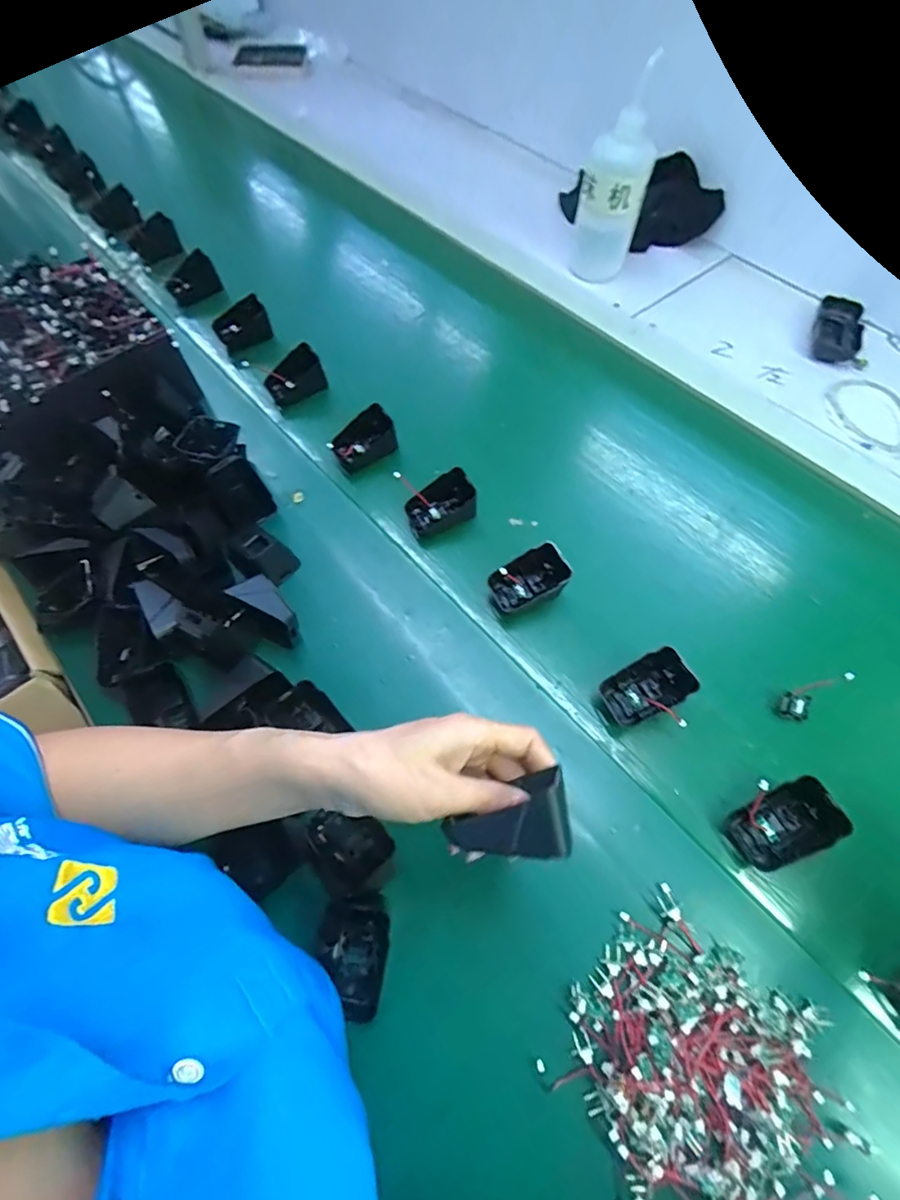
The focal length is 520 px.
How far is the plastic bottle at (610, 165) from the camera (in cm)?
65.6
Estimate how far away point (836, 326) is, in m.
0.65
